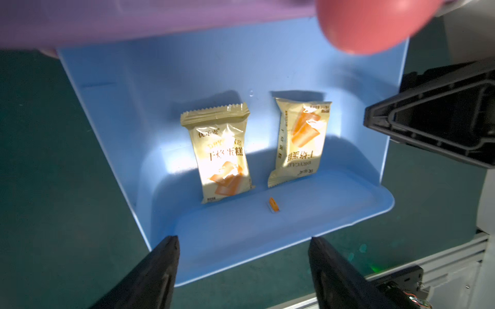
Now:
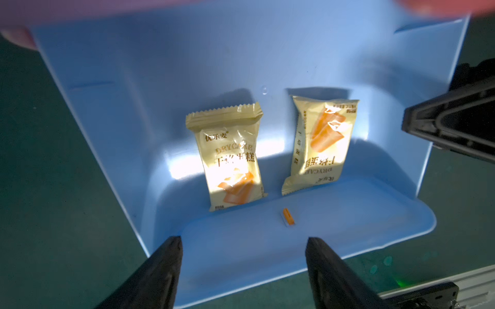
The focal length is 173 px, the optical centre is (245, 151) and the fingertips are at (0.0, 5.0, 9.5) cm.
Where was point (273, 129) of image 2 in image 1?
[259, 127]
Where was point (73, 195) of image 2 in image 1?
[64, 192]
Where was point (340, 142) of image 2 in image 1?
[317, 138]
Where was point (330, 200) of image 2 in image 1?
[307, 189]
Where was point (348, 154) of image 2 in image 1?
[324, 149]
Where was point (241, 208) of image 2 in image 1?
[231, 200]
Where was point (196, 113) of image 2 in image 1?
[190, 112]
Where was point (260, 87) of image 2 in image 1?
[247, 89]
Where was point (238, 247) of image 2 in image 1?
[225, 233]
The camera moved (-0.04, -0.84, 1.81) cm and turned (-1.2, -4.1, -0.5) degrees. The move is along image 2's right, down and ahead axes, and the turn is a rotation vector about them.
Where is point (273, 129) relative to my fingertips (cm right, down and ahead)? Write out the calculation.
Match in image 1: (259, 127)
Lens distortion: small
Corrected for the turn = (259, 127) rotated by (1.2, 4.1, 0.5) degrees = (272, 123)
Shift in y = 123 - 129 = -6 px, too small to triangulate
Depth by eye ~ 17.4 cm
Right of the camera ~ 2.9 cm
Down from the camera ~ -2.0 cm
Offset = (right, down, depth) - fingertips = (2.9, -2.0, 17.4) - (0.0, 5.0, 9.5) = (2.9, -7.0, 7.9) cm
If I closed now, would that point be between the fingertips? no
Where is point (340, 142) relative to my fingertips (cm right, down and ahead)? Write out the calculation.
Match in image 1: (317, 138)
Lens distortion: small
Corrected for the turn = (317, 138) rotated by (1.2, 4.1, 0.5) degrees = (332, 135)
Shift in x = 332 - 340 = -8 px, too small to triangulate
Depth by eye ~ 16.1 cm
Right of the camera = (x - centre x) * depth / focal length = (340 - 245) * 16.1 / 173 = 8.8 cm
Down from the camera = (y - centre y) * depth / focal length = (142 - 151) * 16.1 / 173 = -0.8 cm
Offset = (right, down, depth) - fingertips = (8.8, -0.8, 16.1) - (0.0, 5.0, 9.5) = (8.8, -5.8, 6.6) cm
If I closed now, would that point be between the fingertips? no
